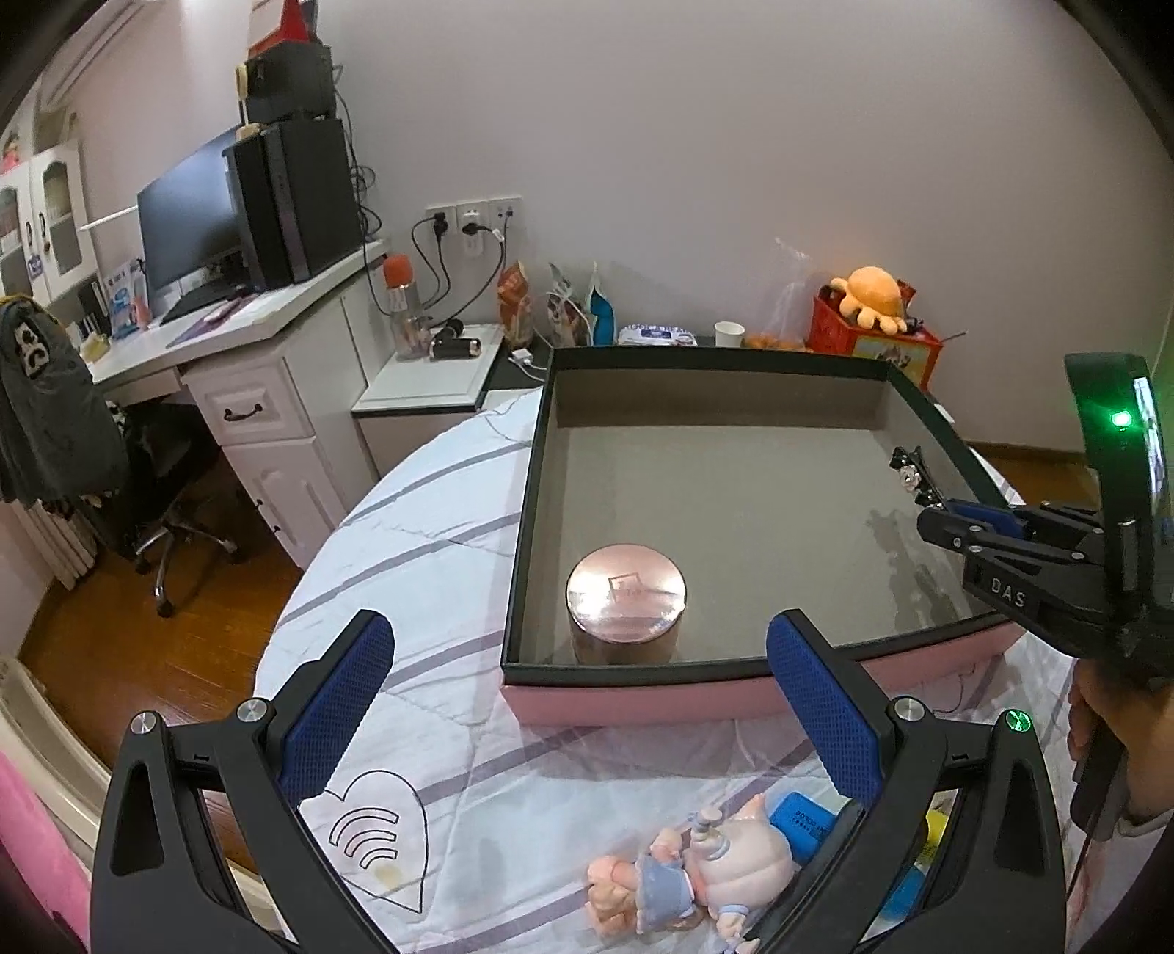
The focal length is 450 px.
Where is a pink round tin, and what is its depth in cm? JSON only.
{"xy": [626, 613], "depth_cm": 16.0}
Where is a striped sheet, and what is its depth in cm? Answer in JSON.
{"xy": [412, 529], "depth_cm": 26.5}
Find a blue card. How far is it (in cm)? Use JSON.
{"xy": [803, 819], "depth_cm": 12.6}
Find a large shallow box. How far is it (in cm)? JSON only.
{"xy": [733, 360], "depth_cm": 31.1}
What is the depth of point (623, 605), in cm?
16.3
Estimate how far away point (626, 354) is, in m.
0.311
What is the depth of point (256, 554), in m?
1.164
